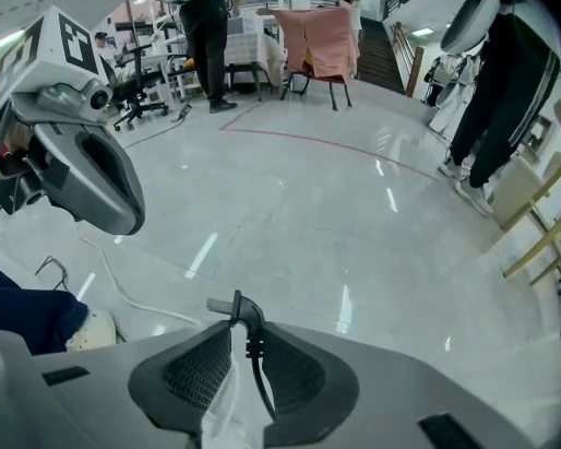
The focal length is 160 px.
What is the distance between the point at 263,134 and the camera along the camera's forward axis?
0.800 m

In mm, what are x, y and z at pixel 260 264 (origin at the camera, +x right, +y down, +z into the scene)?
(-42, 86, 341)

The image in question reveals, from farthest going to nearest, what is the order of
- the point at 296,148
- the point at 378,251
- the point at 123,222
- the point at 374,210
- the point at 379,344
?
1. the point at 296,148
2. the point at 374,210
3. the point at 378,251
4. the point at 379,344
5. the point at 123,222

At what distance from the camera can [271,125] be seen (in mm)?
915

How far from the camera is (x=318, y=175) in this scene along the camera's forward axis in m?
0.580

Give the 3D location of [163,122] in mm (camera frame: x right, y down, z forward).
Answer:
(-919, -871, 1043)

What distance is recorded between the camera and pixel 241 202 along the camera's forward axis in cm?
45.8

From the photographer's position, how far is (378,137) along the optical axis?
0.987m

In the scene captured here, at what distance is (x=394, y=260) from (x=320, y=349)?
0.417 m

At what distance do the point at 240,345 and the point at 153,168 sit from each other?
744 mm

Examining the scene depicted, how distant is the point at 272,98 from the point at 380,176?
1489 millimetres

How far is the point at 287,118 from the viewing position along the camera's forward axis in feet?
3.378

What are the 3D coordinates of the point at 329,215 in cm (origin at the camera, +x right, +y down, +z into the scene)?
(13.3, -2.5, 45.5)

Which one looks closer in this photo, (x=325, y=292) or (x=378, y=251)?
(x=325, y=292)

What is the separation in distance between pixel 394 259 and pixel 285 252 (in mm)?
281

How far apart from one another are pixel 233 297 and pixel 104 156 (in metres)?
0.292

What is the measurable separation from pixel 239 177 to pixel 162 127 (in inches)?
40.80

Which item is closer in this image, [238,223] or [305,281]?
[305,281]

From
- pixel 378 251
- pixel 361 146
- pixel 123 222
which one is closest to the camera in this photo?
pixel 123 222

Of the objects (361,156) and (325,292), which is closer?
(325,292)

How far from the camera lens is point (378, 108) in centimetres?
186.4

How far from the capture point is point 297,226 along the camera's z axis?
0.419m

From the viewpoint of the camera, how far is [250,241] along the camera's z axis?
1.233 ft
